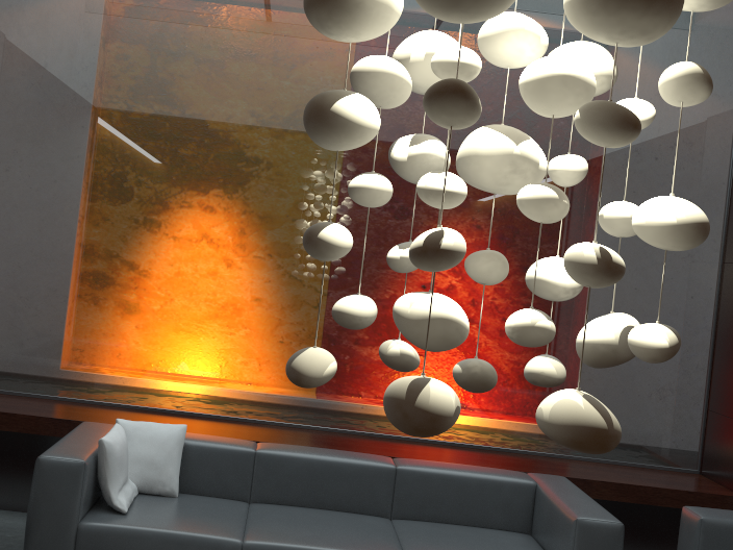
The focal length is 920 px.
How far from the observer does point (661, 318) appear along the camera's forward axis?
20.3 feet

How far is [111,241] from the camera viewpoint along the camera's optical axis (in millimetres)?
5898

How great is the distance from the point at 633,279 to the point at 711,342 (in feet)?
2.14

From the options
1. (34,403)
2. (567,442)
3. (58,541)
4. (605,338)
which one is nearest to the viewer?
(567,442)

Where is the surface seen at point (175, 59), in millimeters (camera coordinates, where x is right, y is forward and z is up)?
(-1245, 5909, 1402)

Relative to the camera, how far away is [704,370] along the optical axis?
622 cm

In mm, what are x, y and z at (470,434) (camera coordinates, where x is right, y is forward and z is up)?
(668, 6107, -1037)

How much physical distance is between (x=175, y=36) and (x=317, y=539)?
334 cm

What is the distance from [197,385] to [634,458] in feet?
9.47

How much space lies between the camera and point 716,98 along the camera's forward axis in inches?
244

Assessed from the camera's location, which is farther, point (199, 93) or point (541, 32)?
point (199, 93)

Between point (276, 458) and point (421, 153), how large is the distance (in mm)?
3463

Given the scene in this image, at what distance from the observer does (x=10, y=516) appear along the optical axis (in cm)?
532

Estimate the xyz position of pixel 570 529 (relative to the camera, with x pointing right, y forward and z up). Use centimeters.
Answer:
(94, 441, -118)

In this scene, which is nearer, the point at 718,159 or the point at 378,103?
the point at 378,103

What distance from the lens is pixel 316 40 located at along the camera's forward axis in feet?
19.6

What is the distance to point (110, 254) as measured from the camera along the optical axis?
5899 millimetres

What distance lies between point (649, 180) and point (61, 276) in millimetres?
3883

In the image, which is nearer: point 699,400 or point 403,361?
point 403,361

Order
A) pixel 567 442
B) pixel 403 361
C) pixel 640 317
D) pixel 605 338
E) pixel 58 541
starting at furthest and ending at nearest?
pixel 640 317, pixel 58 541, pixel 403 361, pixel 605 338, pixel 567 442

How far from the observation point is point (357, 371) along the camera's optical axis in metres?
6.04

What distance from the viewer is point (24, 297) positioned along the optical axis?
586 centimetres

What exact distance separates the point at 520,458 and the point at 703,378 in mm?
1348
